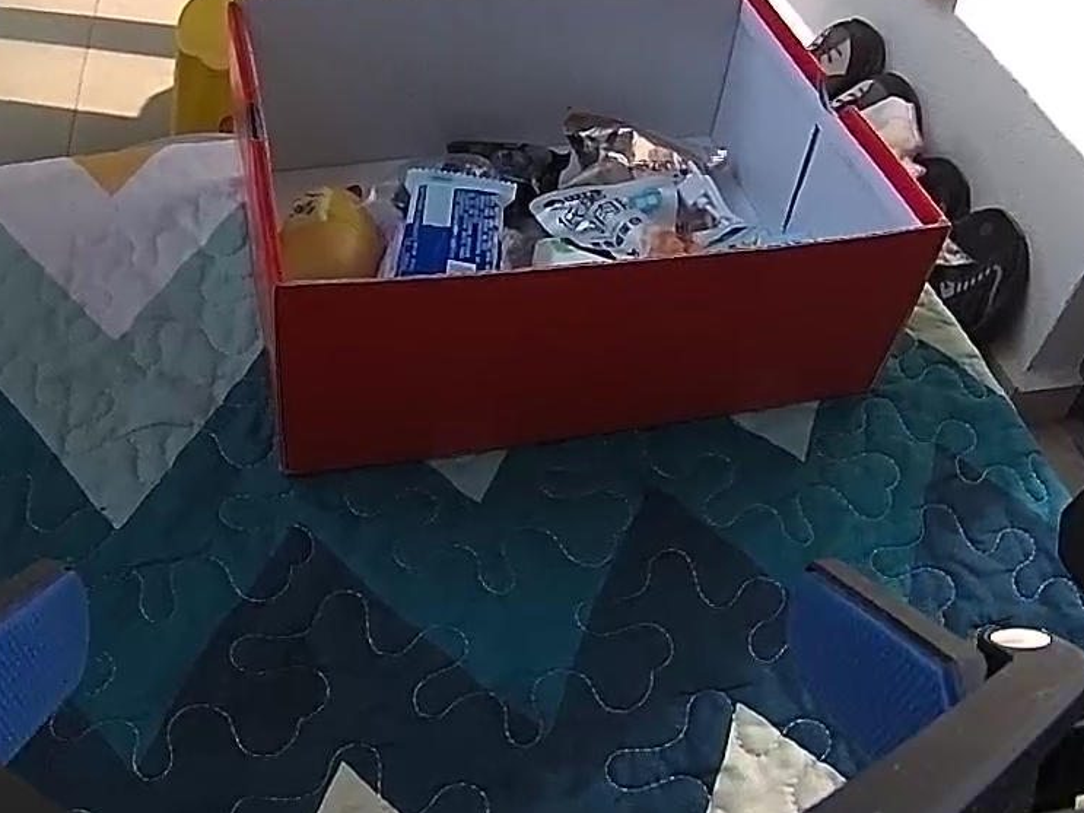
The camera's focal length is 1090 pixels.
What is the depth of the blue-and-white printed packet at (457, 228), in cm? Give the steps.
Real span ≈ 4.4 cm
Edge pixels: (403, 220), (504, 235)
Span in pixels = √((504 - 403)² + (235 - 220)²) = 102 px
Distance = focal length × real span / span in pixels = 1090 × 4.4 / 102 = 47.0 cm
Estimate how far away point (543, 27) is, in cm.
54.8
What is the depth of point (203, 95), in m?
0.994
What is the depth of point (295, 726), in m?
0.361
